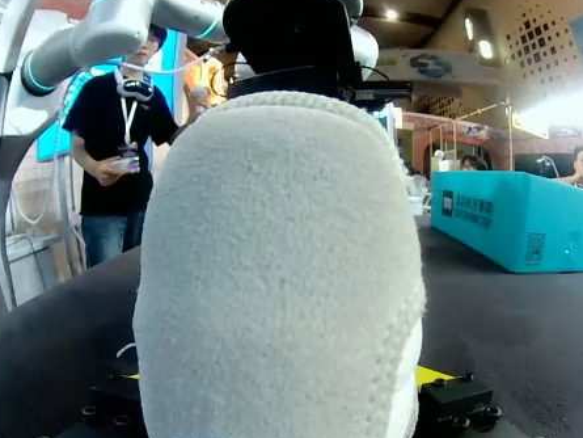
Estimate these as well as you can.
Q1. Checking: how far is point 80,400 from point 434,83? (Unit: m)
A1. roughly 6.73 metres

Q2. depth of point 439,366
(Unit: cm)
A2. roughly 14 centimetres

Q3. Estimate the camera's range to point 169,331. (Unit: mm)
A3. roughly 44 millimetres

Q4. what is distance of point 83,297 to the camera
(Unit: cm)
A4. roughly 25 centimetres

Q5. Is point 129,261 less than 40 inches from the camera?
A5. yes

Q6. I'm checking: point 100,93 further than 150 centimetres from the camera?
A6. no

